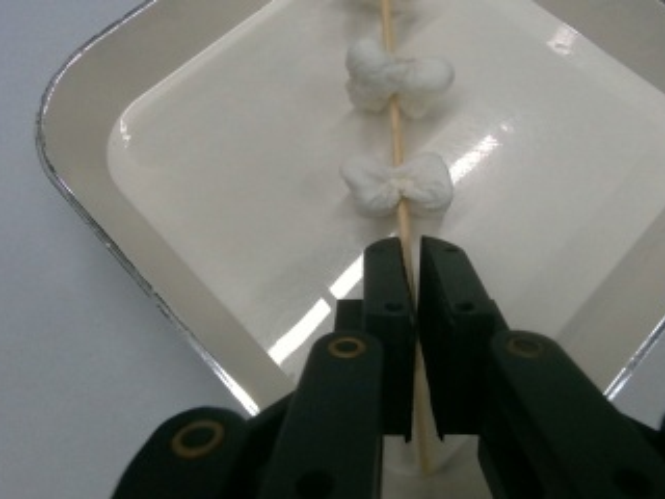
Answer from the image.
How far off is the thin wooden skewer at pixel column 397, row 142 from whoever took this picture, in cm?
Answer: I'd estimate 12.6 cm.
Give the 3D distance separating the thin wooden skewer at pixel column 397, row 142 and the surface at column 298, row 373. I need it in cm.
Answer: The distance is about 6.8 cm.
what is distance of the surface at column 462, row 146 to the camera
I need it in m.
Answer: I'd say 0.126 m.
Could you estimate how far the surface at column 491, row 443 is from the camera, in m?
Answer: Looks like 0.066 m.
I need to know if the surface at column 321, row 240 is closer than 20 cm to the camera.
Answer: Yes
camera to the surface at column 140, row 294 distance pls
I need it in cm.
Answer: I'd estimate 12.1 cm.
